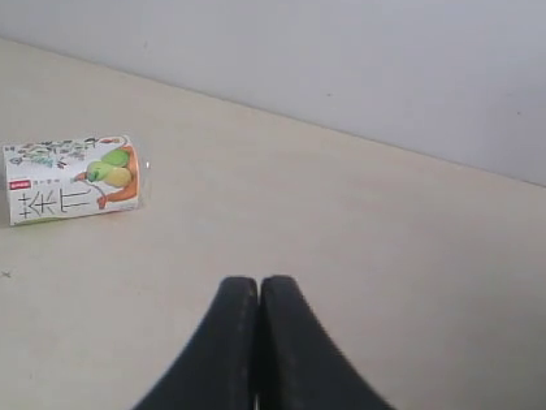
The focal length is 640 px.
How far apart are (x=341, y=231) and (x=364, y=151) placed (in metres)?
0.164

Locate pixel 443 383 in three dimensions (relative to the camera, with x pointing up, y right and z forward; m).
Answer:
(-0.134, 0.129, 0.508)

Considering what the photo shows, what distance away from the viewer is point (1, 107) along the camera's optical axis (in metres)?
0.716

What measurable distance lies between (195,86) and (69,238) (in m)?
0.328

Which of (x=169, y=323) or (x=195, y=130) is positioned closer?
(x=169, y=323)

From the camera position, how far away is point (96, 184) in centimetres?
56.1

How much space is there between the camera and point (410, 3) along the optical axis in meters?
0.680

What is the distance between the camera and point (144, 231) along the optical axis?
1.930 feet

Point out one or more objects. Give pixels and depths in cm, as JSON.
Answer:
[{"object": "bottle", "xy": [56, 185], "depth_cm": 54.6}]

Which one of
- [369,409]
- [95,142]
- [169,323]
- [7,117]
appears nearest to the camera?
[369,409]

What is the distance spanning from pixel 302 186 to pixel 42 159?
0.269 metres

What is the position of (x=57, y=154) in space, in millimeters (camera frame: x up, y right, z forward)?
(44, -189, 557)

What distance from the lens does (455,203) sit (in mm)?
708

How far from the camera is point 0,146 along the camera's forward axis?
0.657 metres

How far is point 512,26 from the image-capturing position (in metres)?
0.667

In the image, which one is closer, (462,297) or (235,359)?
(235,359)

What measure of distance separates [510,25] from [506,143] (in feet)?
0.467

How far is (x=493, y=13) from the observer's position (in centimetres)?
66.4
